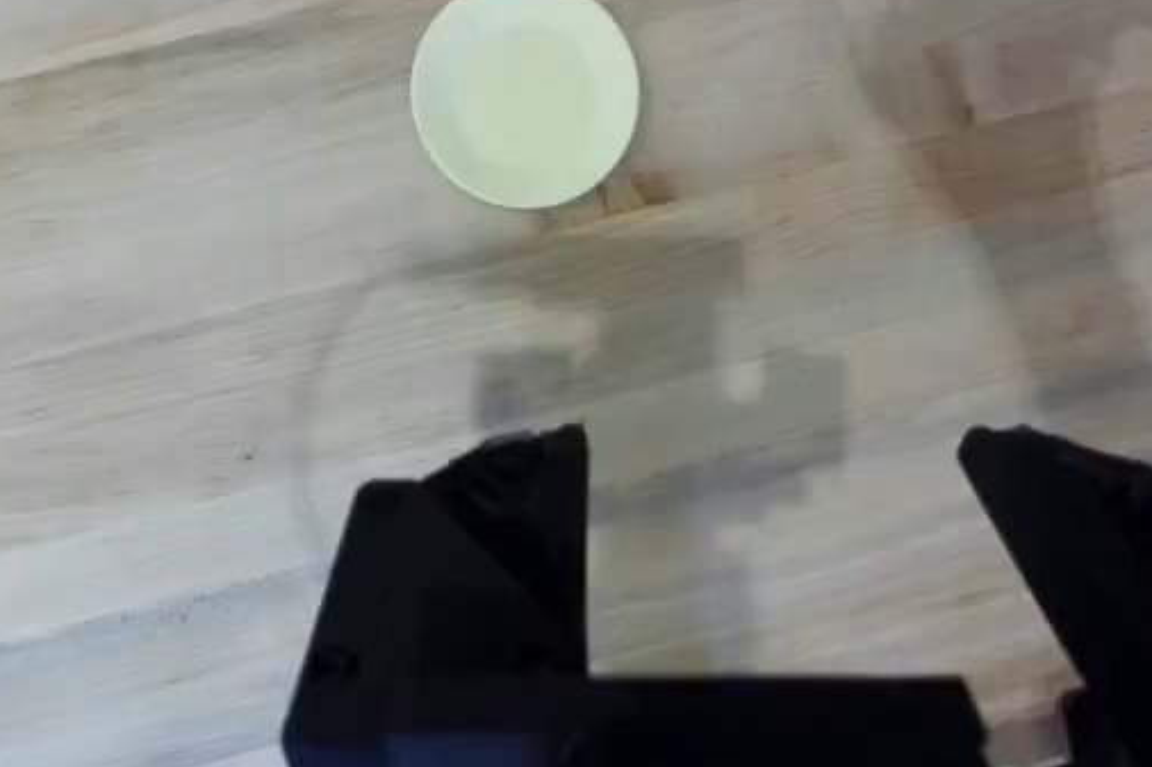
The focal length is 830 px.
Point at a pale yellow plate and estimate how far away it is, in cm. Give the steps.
Location: (527, 89)
Opposite edges: (410, 93), (640, 93)
Apparent size = 640 − 410 = 230 px
Actual size ≈ 11.7 cm
Depth = focal length × actual size ÷ apparent size = 830 × 11.7 ÷ 230 = 42.2 cm
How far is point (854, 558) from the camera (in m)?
0.455
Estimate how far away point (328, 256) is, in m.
0.429
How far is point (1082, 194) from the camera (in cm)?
44.4
